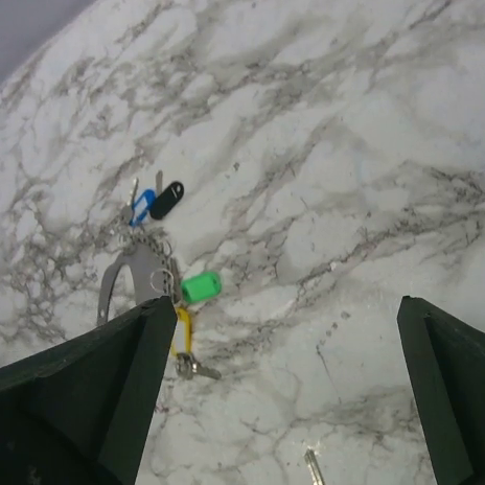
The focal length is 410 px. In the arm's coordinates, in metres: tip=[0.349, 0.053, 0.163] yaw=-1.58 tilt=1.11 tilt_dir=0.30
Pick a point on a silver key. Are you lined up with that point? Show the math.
Silver key: at (319, 481)
Where the gripper would land if it went straight down: (412, 309)
Gap right in the picture ≈ -0.077 m
Gap up in the picture ≈ -0.125 m
Picture right, in the arm's axes = (cos(yaw), sin(yaw)) = (cos(-1.58), sin(-1.58)) = (-0.009, -1.000)
Picture up, in the arm's axes = (-sin(yaw), cos(yaw)) = (1.000, -0.009)
Move = gap right * picture right + gap up * picture up = -0.077 * (-0.009, -1.000) + (-0.125) * (1.000, -0.009) = (-0.124, 0.078) m
Goal = tip + move = (0.349, 0.053) + (-0.124, 0.078) = (0.225, 0.131) m
Distance to move = sqrt((-0.124)^2 + 0.078^2) = 0.146 m
Lined up (within 0.02 m)? 0.146 >= 0.02, so no
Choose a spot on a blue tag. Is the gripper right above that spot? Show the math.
Blue tag: at (142, 204)
Where the gripper would land if it went straight down: (412, 309)
Gap right in the picture ≈ -0.279 m
Gap up in the picture ≈ 0.115 m
Picture right, in the arm's axes = (cos(yaw), sin(yaw)) = (cos(-1.58), sin(-1.58)) = (-0.009, -1.000)
Picture up, in the arm's axes = (-sin(yaw), cos(yaw)) = (1.000, -0.009)
Move = gap right * picture right + gap up * picture up = -0.279 * (-0.009, -1.000) + 0.115 * (1.000, -0.009) = (0.118, 0.278) m
Goal = tip + move = (0.349, 0.053) + (0.118, 0.278) = (0.467, 0.331) m
Distance to move = sqrt(0.118^2 + 0.278^2) = 0.302 m
Lined up (within 0.02 m)? 0.302 >= 0.02, so no
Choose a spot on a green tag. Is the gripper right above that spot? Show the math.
Green tag: at (200, 287)
Where the gripper would land if it went straight down: (412, 309)
Gap right in the picture ≈ -0.189 m
Gap up in the picture ≈ 0.022 m
Picture right, in the arm's axes = (cos(yaw), sin(yaw)) = (cos(-1.58), sin(-1.58)) = (-0.009, -1.000)
Picture up, in the arm's axes = (-sin(yaw), cos(yaw)) = (1.000, -0.009)
Move = gap right * picture right + gap up * picture up = -0.189 * (-0.009, -1.000) + 0.022 * (1.000, -0.009) = (0.024, 0.189) m
Goal = tip + move = (0.349, 0.053) + (0.024, 0.189) = (0.373, 0.242) m
Distance to move = sqrt(0.024^2 + 0.189^2) = 0.191 m
Lined up (within 0.02 m)? 0.191 >= 0.02, so no
